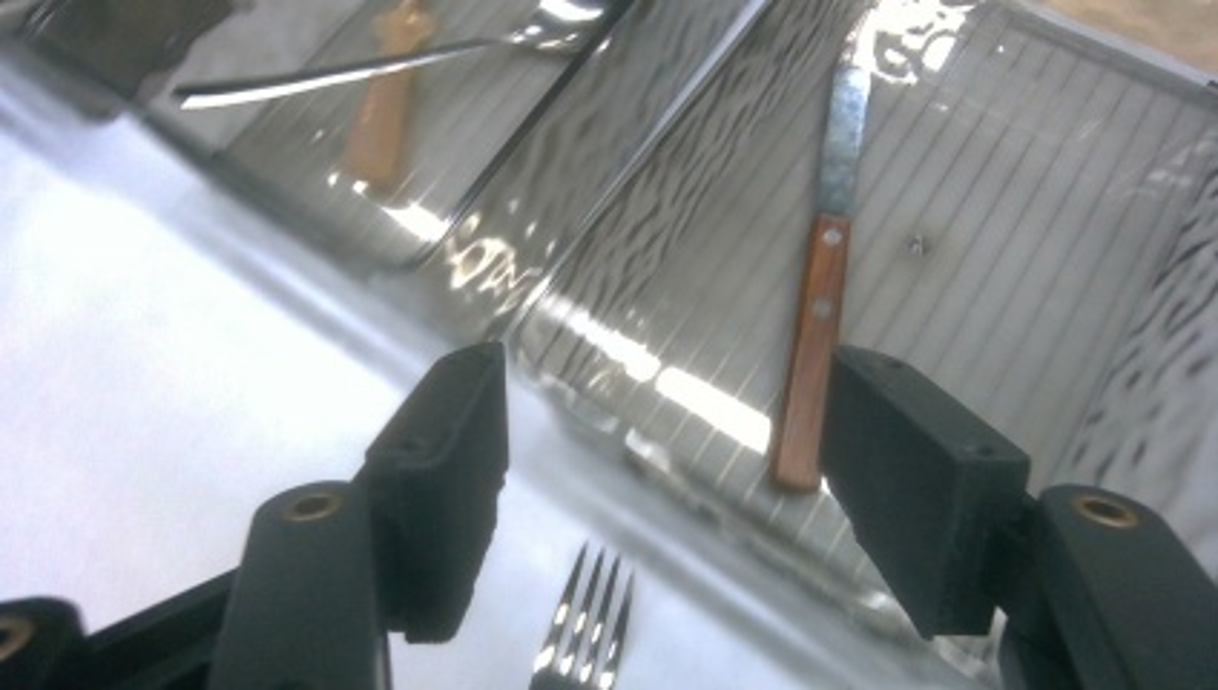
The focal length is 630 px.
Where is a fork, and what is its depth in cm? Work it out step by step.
Position in the image: (575, 662)
Edges: (556, 617), (624, 632)
Apparent size = sqrt((624 - 556)**2 + (632 - 617)**2) = 70 px
True size ~ 2.2 cm
Distance = focal length * true size / apparent size = 630 * 2.2 / 70 = 19.8 cm
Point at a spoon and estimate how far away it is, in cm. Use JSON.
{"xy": [214, 93], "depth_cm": 24.3}
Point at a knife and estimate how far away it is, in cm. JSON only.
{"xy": [823, 288], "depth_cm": 21.8}
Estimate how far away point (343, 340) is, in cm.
23.2
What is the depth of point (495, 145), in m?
0.25
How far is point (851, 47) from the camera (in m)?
0.26
